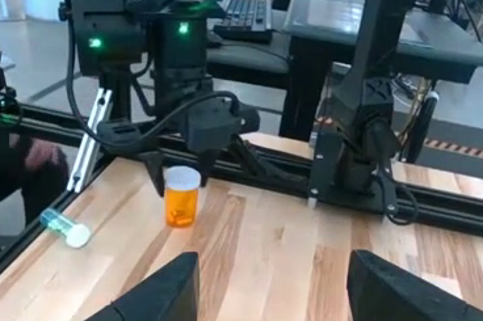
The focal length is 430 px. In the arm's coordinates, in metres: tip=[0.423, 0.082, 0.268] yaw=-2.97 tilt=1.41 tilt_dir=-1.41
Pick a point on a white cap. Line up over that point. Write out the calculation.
White cap: pixel (183, 178)
Spot straight below the gripper: below the image
Gap right in the image: about -0.061 m
Gap up in the image: about 0.376 m
Image right, in the arm's axes = (cos(yaw), sin(yaw)) = (cos(-2.97), sin(-2.97)) = (-0.985, -0.171)
Image up, in the arm's axes = (-sin(yaw), cos(yaw)) = (0.171, -0.985)
Move = gap right * image right + gap up * image up = -0.061 * (-0.985, -0.171) + 0.376 * (0.171, -0.985) = (0.124, -0.360) m
Target = tip + move = (0.423, 0.082) + (0.124, -0.360) = (0.547, -0.278) m
Length of the move = sqrt(0.124^2 + (-0.360)^2) = 0.381 m
Lined up already (within 0.02 m)? 0.381 >= 0.02, so no
